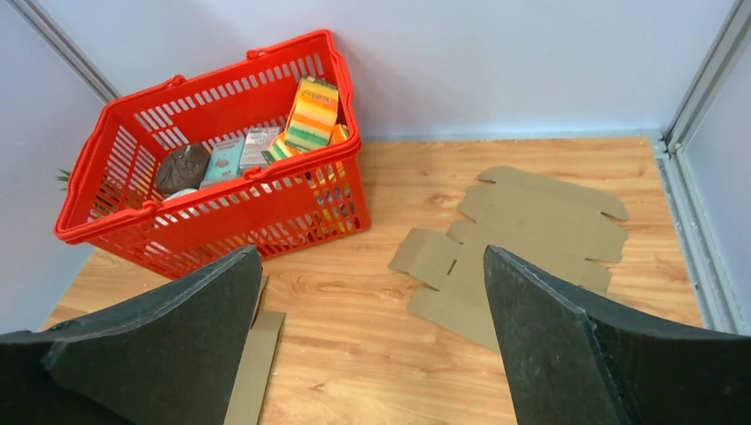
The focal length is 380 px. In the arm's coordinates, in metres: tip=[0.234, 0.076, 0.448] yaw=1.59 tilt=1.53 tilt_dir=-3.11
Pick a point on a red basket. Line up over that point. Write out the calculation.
Red basket: at (290, 207)
Spot straight below the gripper: below the image
Gap right in the image ≈ -0.190 m
Gap up in the image ≈ 0.282 m
Image right, in the arm's axes = (cos(yaw), sin(yaw)) = (cos(1.59), sin(1.59)) = (-0.019, 1.000)
Image up, in the arm's axes = (-sin(yaw), cos(yaw)) = (-1.000, -0.019)
Move = gap right · image right + gap up · image up = -0.190 · (-0.019, 1.000) + 0.282 · (-1.000, -0.019) = (-0.278, -0.195) m
New position = tip + move = (0.234, 0.076) + (-0.278, -0.195) = (-0.044, -0.119) m
Distance to move = √((-0.278)² + (-0.195)²) = 0.340 m
Lined up before moving (within 0.02 m)? 0.340 ≥ 0.02, so no
